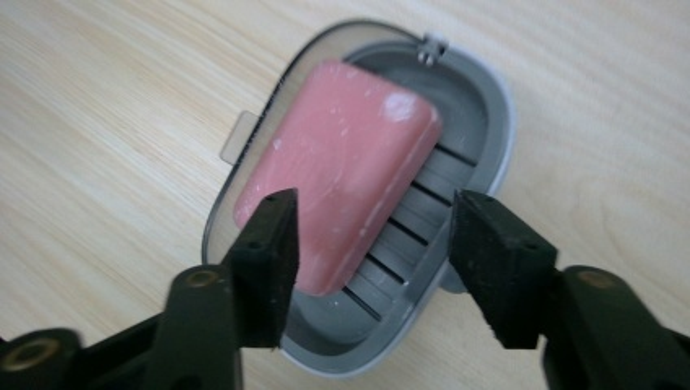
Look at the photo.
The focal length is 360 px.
Looking at this photo, what's the depth of the pink soap bar at 342,147 (mm)? Answer: Roughly 133 millimeters
What's the as-the-crow-flies distance from the grey slatted soap dish at 480,106 to the pink soap bar at 342,147 (mm)? Answer: Roughly 53 millimeters
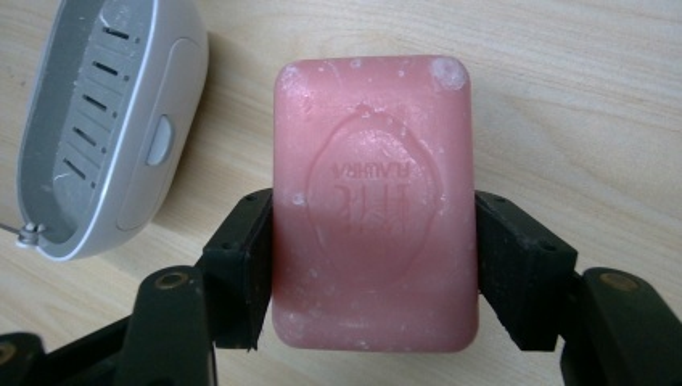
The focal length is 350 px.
Looking at this photo, what's the depth of the pink soap bar at 373,200 (mm)? Answer: Roughly 74 millimeters
What's the as-the-crow-flies distance from the soap dish at 103,121 to the pink soap bar at 373,200 (mm)? Answer: Roughly 145 millimeters
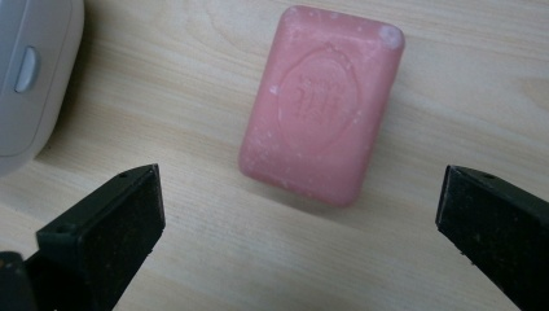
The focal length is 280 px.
Looking at this photo, what's the depth of the dish at 29,71 (mm)? Answer: Roughly 119 millimeters
What's the as-the-crow-flies distance from the dish at 29,71 to the spot at pixel 108,191 (mm)? Answer: Roughly 89 millimeters
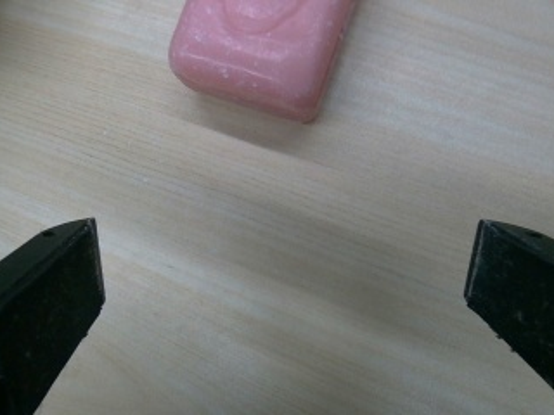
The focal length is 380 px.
Looking at this photo, what's the depth of the spot at pixel 21,339 (mm)? Answer: Roughly 58 millimeters
What's the as-the-crow-flies distance from the spot at pixel 182,177 to the spot at pixel 515,272 (mm)? Answer: Roughly 110 millimeters
